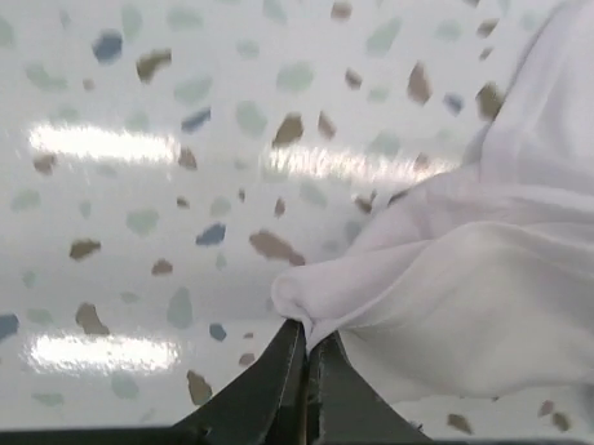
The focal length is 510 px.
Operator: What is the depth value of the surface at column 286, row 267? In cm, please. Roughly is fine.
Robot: 26cm
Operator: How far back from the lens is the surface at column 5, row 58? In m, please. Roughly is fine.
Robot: 0.25m
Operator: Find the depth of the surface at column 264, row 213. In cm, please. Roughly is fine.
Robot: 26cm
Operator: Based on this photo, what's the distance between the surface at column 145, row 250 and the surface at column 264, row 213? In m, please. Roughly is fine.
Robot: 0.06m
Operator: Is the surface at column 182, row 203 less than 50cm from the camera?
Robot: yep
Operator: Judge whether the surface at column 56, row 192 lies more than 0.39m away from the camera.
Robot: nope
